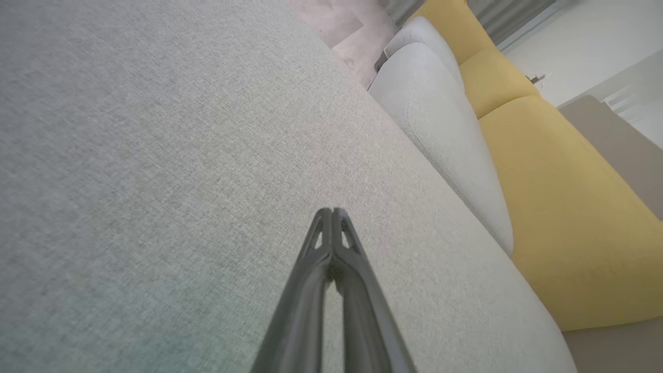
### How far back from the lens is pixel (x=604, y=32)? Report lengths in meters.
1.630

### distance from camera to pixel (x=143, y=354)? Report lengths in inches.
4.0

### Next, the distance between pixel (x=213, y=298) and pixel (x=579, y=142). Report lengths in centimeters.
130.2

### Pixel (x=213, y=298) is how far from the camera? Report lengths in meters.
0.125

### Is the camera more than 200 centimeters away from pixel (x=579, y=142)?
no

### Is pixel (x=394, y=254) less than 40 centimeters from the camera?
yes

